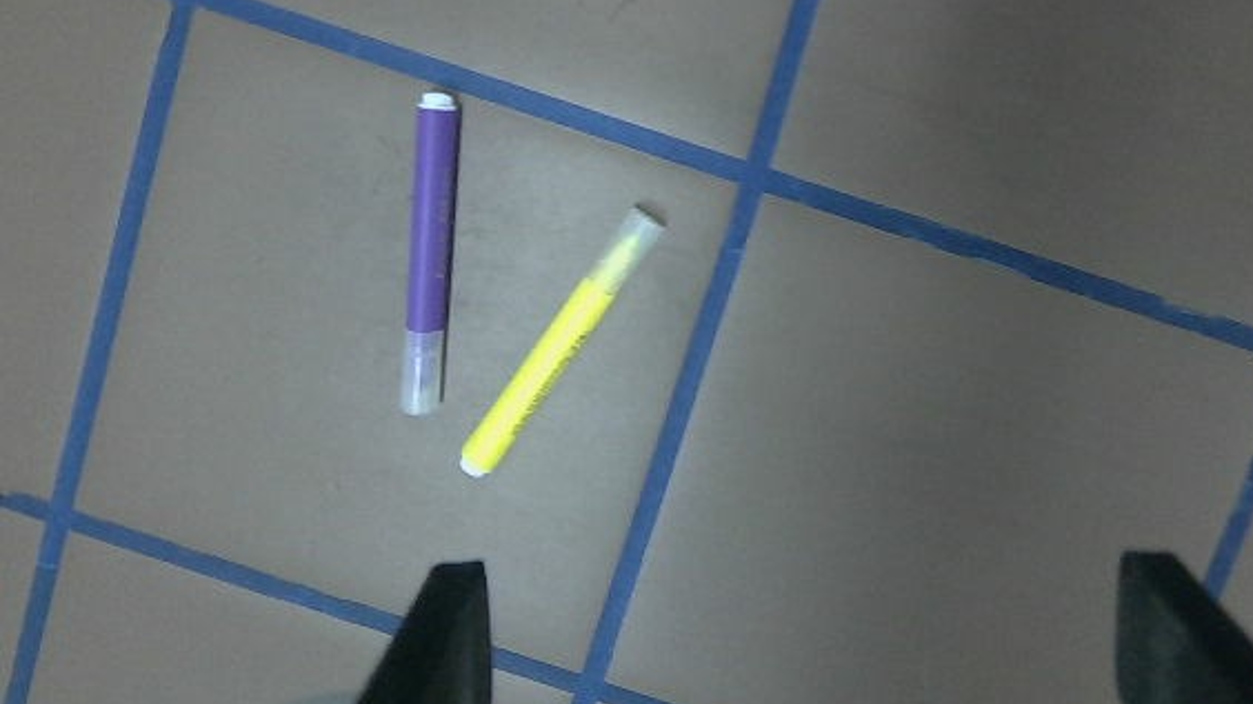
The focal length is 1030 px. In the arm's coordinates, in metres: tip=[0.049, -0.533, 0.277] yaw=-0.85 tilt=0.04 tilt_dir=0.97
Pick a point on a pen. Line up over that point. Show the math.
Pen: pixel (594, 294)
Where the gripper would land: (758, 296)
Offset right in the image ≈ -0.071 m
Offset up in the image ≈ 0.002 m
Image right, in the arm's axes = (cos(yaw), sin(yaw)) = (cos(-0.85), sin(-0.85)) = (0.660, -0.751)
Image up, in the arm's axes = (-sin(yaw), cos(yaw)) = (0.751, 0.660)
Move = offset right × image right + offset up × image up = -0.071 × (0.660, -0.751) + 0.002 × (0.751, 0.660) = (-0.045, 0.055) m
New position = tip + move = (0.049, -0.533) + (-0.045, 0.055) = (0.004, -0.478) m
Distance to move = √((-0.045)² + 0.055²) = 0.071 m
Already lined up (within 0.02 m)? 0.071 ≥ 0.02, so no
